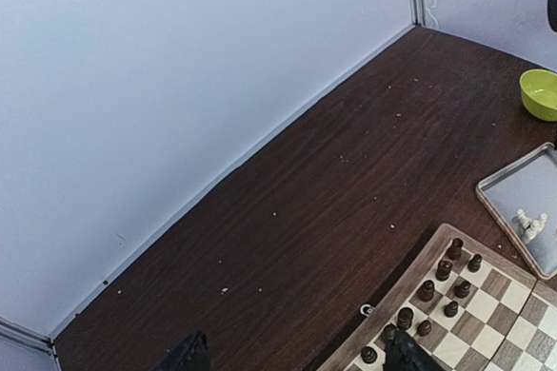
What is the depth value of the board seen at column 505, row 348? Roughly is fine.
Close to 26 cm.
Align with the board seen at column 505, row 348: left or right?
For the board seen at column 505, row 348, it's right.
